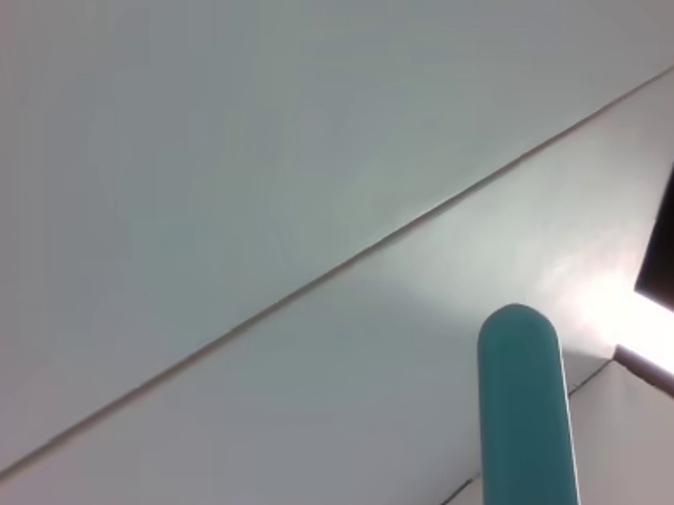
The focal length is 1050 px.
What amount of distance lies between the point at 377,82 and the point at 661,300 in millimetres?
2976

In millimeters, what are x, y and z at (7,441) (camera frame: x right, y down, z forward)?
(-168, 97, 539)

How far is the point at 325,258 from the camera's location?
664 millimetres

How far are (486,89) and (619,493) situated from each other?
51.4 centimetres

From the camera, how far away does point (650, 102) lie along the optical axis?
92.2 centimetres

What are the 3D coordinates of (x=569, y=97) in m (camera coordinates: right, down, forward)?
(0.176, -0.118, 0.804)

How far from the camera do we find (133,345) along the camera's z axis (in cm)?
56.9

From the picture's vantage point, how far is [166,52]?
488 mm

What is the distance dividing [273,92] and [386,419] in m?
0.361

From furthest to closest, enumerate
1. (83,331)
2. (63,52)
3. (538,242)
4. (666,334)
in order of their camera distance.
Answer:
1. (666,334)
2. (538,242)
3. (83,331)
4. (63,52)

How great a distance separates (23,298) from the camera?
0.497 metres

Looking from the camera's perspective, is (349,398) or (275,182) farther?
(349,398)

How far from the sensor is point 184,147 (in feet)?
1.722

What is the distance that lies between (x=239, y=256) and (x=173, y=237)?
0.190ft

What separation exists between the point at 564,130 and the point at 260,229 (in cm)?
32.5

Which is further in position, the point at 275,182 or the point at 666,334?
the point at 666,334

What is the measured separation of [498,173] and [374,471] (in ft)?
0.871

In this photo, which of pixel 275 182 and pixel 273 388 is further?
pixel 273 388

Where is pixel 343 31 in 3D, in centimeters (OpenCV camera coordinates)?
(0.3, -12.1, 57.3)

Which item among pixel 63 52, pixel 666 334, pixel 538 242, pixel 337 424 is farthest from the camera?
pixel 666 334

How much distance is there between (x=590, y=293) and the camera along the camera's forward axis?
3.416ft

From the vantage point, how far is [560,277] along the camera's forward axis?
3.166 ft

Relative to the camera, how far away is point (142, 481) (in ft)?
2.096
